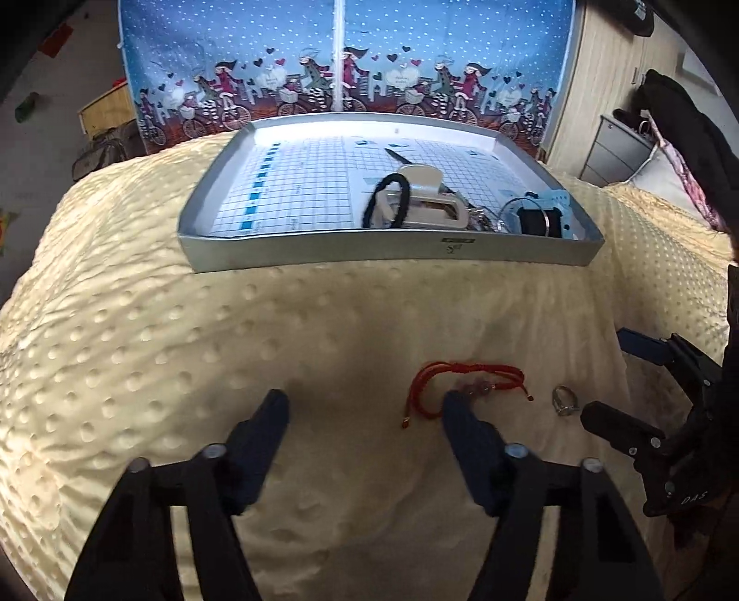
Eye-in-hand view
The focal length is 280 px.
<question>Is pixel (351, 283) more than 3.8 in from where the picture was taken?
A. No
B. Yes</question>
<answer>B. Yes</answer>
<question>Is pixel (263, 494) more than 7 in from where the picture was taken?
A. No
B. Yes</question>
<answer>A. No</answer>
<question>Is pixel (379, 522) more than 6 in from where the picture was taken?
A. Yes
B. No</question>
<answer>B. No</answer>
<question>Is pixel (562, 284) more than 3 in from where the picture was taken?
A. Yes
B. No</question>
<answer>A. Yes</answer>
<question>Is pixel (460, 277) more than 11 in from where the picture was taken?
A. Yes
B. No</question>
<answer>B. No</answer>
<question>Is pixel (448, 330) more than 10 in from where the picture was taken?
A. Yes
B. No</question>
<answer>B. No</answer>
